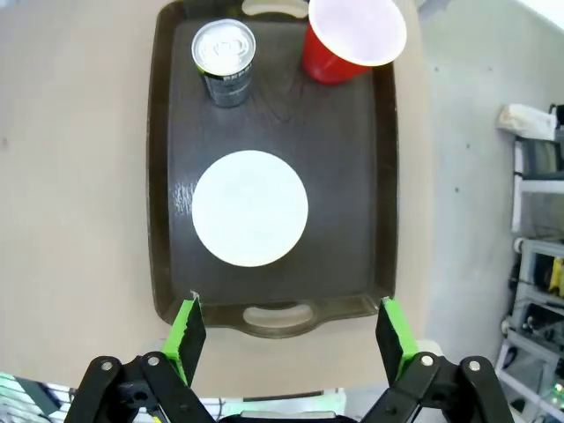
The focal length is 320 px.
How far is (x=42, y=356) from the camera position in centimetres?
34.0

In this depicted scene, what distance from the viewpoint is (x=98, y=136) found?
330mm

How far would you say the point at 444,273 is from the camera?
1.49 metres

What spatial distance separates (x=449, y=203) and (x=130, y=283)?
1.50 m

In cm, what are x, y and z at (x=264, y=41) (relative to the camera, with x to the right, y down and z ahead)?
(-2.6, -21.3, 34.7)

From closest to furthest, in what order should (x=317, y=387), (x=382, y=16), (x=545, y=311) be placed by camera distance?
(x=382, y=16)
(x=317, y=387)
(x=545, y=311)

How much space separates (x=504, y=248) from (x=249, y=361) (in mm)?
1740

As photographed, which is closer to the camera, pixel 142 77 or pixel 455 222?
pixel 142 77

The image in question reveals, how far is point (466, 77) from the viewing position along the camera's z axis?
1.39 m

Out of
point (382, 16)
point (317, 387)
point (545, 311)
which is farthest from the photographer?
point (545, 311)

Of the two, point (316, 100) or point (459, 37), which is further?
point (459, 37)

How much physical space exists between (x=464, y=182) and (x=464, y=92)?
1.576ft

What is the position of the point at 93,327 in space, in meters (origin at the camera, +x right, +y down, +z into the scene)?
(-0.252, 0.143, 0.350)

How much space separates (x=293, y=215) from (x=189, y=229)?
126 millimetres

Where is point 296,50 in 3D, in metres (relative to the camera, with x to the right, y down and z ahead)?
(0.013, -0.204, 0.353)

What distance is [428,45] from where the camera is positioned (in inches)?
52.79

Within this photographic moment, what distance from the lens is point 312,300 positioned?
38.7 cm

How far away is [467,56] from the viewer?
4.523 ft

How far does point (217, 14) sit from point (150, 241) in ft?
0.93

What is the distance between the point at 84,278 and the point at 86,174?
0.13 metres

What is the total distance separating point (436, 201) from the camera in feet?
4.73

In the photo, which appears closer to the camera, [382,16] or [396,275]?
[382,16]

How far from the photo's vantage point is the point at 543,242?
1.35 m
